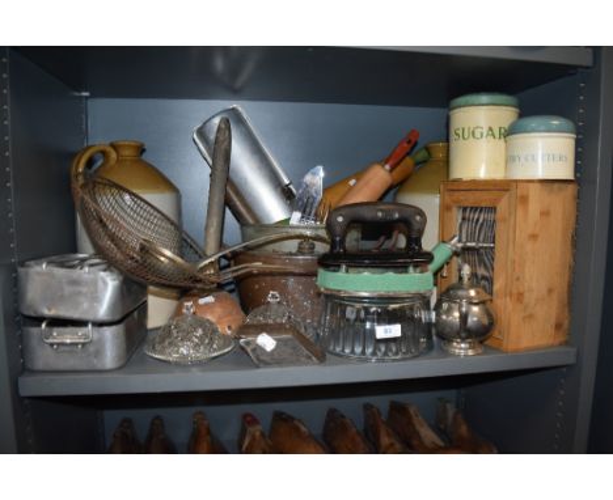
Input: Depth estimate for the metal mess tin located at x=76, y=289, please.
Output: It's 45.3 inches away.
